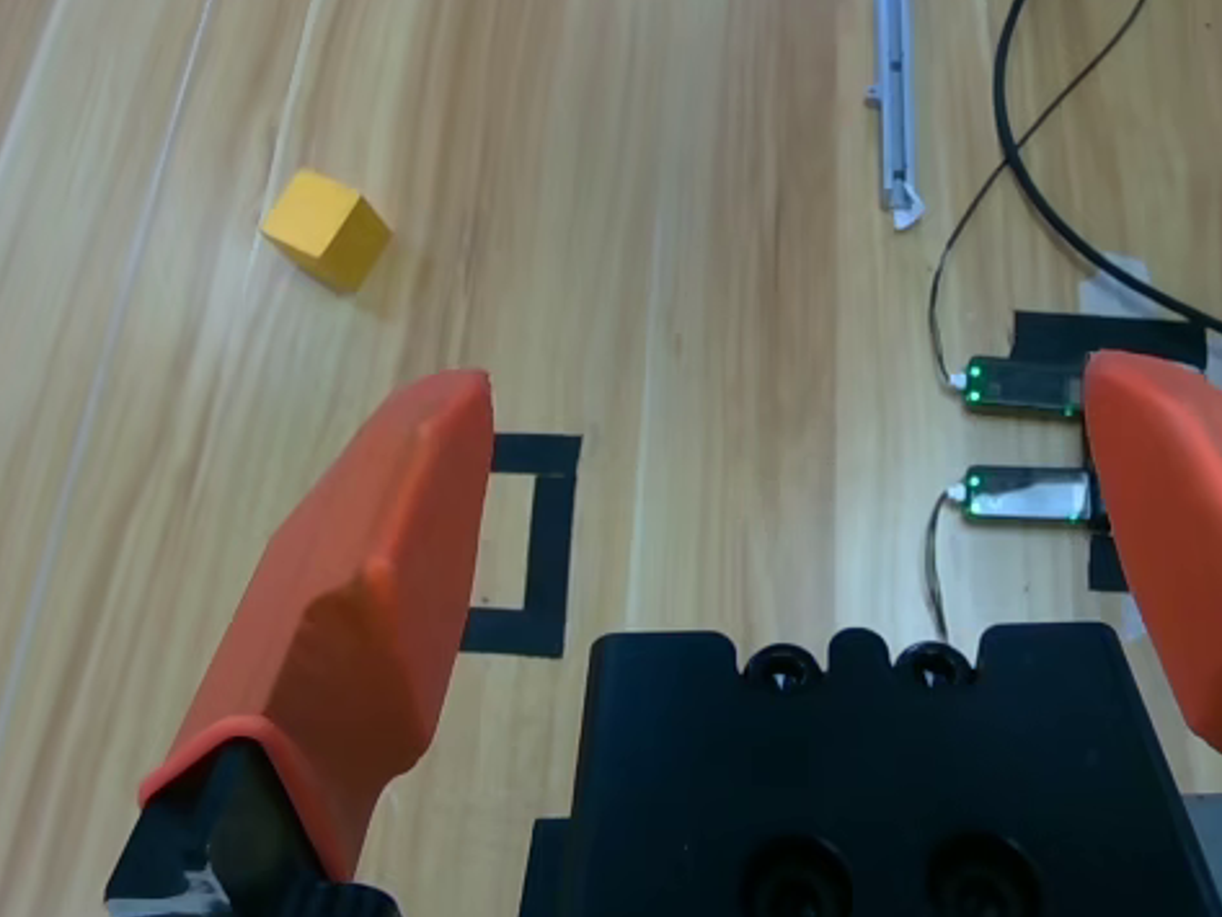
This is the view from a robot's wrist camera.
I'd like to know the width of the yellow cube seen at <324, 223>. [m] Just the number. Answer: 0.054
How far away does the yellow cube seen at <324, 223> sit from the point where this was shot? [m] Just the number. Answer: 0.492
